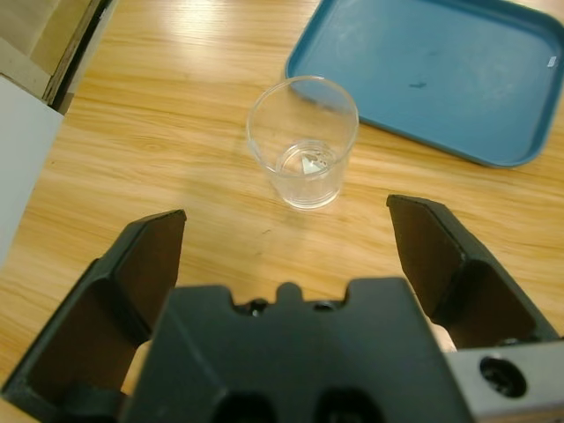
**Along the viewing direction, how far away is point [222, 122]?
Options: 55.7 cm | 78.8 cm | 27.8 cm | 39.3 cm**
27.8 cm

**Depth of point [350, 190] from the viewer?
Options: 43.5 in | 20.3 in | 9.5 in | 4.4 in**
9.5 in

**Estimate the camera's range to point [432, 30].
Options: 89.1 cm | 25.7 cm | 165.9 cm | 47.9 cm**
25.7 cm

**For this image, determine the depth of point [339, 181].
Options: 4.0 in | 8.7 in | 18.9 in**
8.7 in

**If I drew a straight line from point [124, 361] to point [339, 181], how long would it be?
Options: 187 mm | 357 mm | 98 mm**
187 mm

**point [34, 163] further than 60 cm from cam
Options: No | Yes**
No

